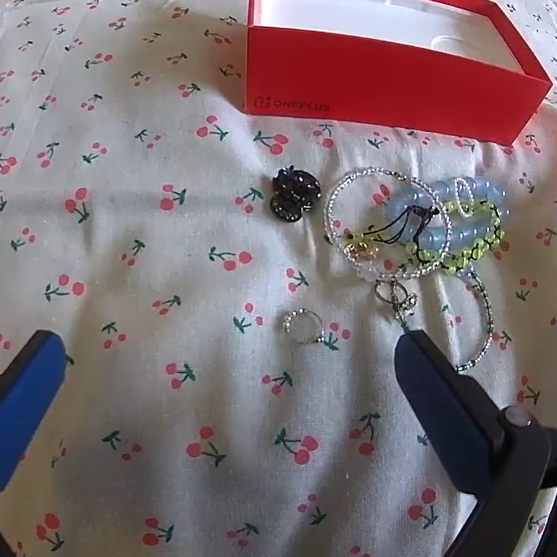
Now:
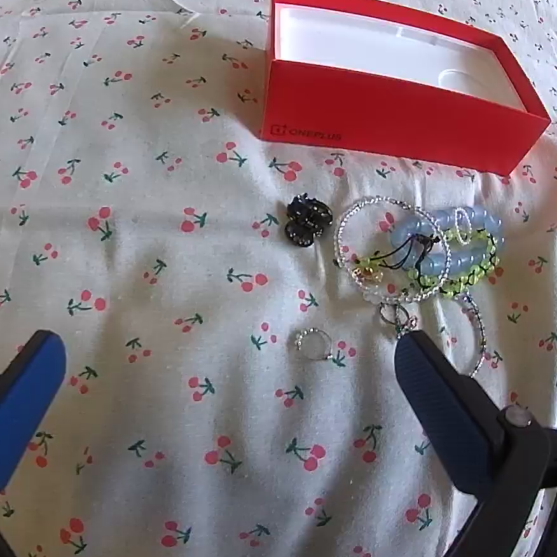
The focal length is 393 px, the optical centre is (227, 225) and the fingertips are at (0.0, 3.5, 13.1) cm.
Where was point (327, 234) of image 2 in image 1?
[316, 208]
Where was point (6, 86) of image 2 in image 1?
out of view
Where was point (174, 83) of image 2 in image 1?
[154, 61]
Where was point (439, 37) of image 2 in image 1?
[430, 4]
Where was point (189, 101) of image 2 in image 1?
[169, 77]
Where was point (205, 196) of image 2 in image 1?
[185, 172]
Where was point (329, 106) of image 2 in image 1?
[312, 73]
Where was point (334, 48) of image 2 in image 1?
[318, 16]
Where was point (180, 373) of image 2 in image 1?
[157, 359]
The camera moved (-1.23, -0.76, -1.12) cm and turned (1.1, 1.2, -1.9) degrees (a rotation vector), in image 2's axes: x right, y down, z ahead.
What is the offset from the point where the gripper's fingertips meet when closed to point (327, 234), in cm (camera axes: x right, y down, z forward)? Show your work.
Same point in image 1: (316, 208)
Lens distortion: small
Corrected for the turn = (316, 208) rotated by (-1.1, -1.2, 1.9) degrees = (308, 218)
Disparity in x = 308 - 327 = -19 px
Pixels from centre = 308 - 227 = 81 px
Depth = (focal length · move right - pixels from centre · move ahead) / disparity = (393 · (-1.23) - 81 · (-1.12)) / (-19) = (-483.39 - (-90.72)) / (-19) = -392.67 / (-19) = 20.7 cm
Right of the camera ≈ 5.4 cm
Down from the camera ≈ 0.5 cm
Offset = (right, down, depth) - fingertips = (5.4, 0.5, 20.7) - (0.0, 3.5, 13.1) = (5.4, -3.0, 7.6) cm
Between the fingers? no
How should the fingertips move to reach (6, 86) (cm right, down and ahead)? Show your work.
Same point in image 1: out of view, so can't triangulate
Depth ≈ 24.7 cm
Right of the camera ≈ -16.5 cm
Down from the camera ≈ -10.3 cm
Offset = (right, down, depth) - fingertips = (-16.5, -10.3, 24.7) - (0.0, 3.5, 13.1) = (-16.5, -13.8, 11.6) cm
Between the fingers? no
